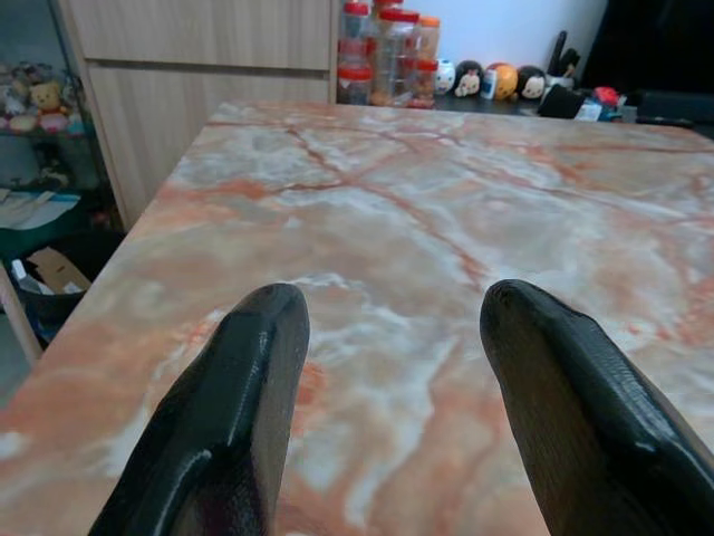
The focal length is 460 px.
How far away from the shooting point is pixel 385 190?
51.7 cm

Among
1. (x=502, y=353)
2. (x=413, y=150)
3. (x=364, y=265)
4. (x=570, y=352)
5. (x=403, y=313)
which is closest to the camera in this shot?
(x=570, y=352)

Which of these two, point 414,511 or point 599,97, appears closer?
point 414,511

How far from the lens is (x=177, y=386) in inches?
2.64

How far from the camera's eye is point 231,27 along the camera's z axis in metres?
0.94

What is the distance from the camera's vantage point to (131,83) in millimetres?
984

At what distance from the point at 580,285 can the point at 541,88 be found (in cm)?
128.8

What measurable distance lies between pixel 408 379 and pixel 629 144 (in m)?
0.71

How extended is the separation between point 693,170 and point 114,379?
78.9 cm

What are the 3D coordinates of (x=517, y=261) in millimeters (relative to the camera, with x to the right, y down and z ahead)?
(142, -5, 413)

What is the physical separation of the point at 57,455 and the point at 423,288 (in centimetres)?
26.0

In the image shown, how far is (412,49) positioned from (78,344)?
4.030 ft

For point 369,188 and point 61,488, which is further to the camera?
point 369,188

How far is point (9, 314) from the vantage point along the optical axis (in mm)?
851

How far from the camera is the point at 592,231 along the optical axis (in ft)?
1.55

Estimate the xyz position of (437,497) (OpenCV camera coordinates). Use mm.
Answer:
(39, 116, 228)

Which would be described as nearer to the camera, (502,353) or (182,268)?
(502,353)

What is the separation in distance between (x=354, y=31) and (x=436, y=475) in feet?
3.88

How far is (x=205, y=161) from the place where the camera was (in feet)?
1.81

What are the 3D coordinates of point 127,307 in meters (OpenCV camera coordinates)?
(-0.167, 0.029, 0.324)

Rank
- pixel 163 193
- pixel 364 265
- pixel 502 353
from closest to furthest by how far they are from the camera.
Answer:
pixel 502 353, pixel 364 265, pixel 163 193

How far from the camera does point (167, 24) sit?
36.51 inches

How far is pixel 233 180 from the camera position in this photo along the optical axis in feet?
1.68
